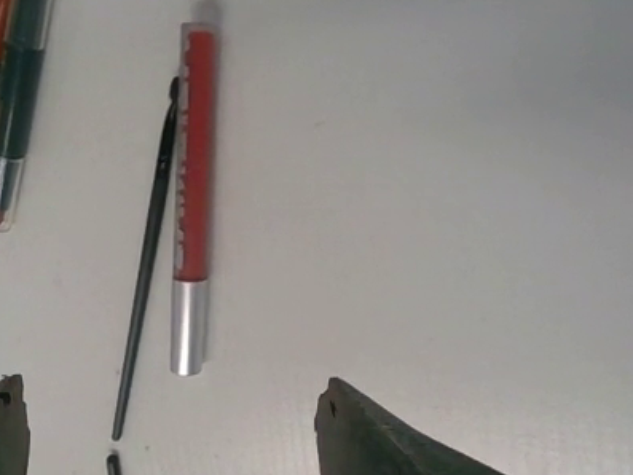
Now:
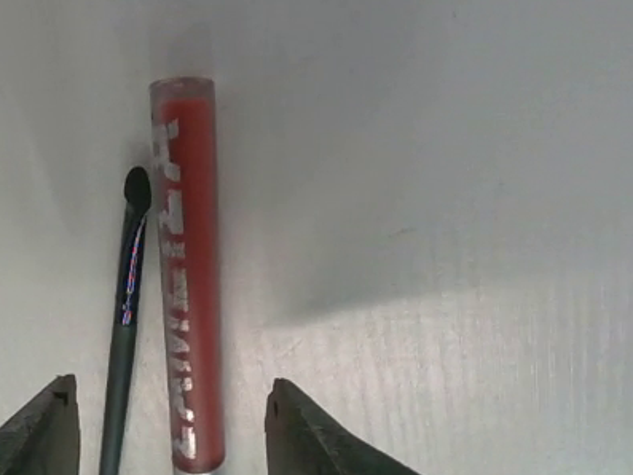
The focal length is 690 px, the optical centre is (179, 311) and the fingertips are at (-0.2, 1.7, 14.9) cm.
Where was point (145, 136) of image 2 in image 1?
[183, 58]
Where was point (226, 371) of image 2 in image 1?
[213, 215]
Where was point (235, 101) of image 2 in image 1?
[229, 38]
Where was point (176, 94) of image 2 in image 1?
[194, 28]
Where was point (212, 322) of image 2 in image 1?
[204, 175]
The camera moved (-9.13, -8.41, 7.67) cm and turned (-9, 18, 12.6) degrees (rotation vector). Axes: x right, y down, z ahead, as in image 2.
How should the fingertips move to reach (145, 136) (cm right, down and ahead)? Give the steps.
Same point in image 1: (183, 58)
Lens distortion: small
Corrected for the turn = (183, 58) rotated by (9, -18, -12.6) degrees = (-127, -63)
Shift in x = -127 − 145 = -272 px
Pixels from centre = -127 − 179 = -306 px
Depth = (focal length × move right − pixels from centre × move ahead) ÷ shift = (690 × (-9.13) − (-306) × 7.67) ÷ (-272) = (-6299.7 − (-2347.02)) ÷ (-272) = -3952.68 ÷ (-272) = 14.5 cm
Right of the camera = (x − centre x) × depth ÷ focal length = (145 − 179) × 14.5 ÷ 690 = -0.7 cm
Down from the camera = (y − centre y) × depth ÷ focal length = (136 − 311) × 14.5 ÷ 690 = -3.7 cm
From the fingertips = (right, down, depth) − fingertips = (-0.7, -3.7, 14.5) − (-0.2, 1.7, 14.9) = (-0.5, -5.4, -0.4) cm
Between the fingers? no
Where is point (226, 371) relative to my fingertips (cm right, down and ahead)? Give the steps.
Same point in image 1: (213, 215)
Lens distortion: small
Corrected for the turn = (213, 215) rotated by (9, -18, -12.6) degrees = (-46, 114)
Shift in x = -46 − 226 = -272 px
Pixels from centre = -46 − 179 = -225 px
Depth = (focal length × move right − pixels from centre × move ahead) ÷ shift = (690 × (-9.13) − (-225) × 7.67) ÷ (-272) = (-6299.7 − (-1725.75)) ÷ (-272) = -4573.95 ÷ (-272) = 16.8 cm
Right of the camera = (x − centre x) × depth ÷ focal length = (226 − 179) × 16.8 ÷ 690 = 1.1 cm
Down from the camera = (y − centre y) × depth ÷ focal length = (371 − 311) × 16.8 ÷ 690 = 1.5 cm
From the fingertips = (right, down, depth) − fingertips = (1.1, 1.5, 16.8) − (-0.2, 1.7, 14.9) = (1.3, -0.2, 1.9) cm
Between the fingers? maybe
